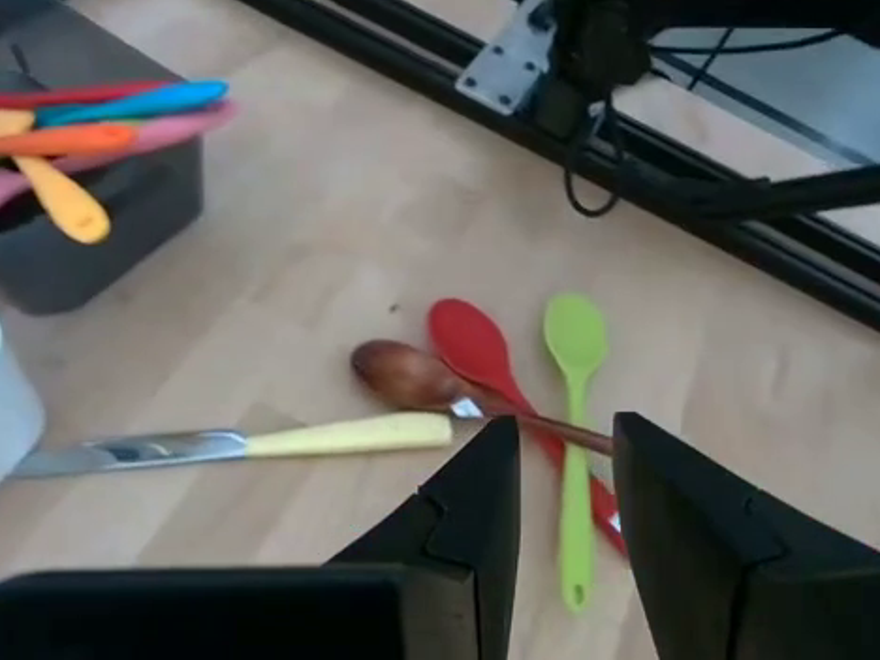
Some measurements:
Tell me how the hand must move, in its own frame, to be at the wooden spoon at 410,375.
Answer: left: 65 mm, down: 90 mm and forward: 224 mm
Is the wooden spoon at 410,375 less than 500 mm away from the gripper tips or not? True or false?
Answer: true
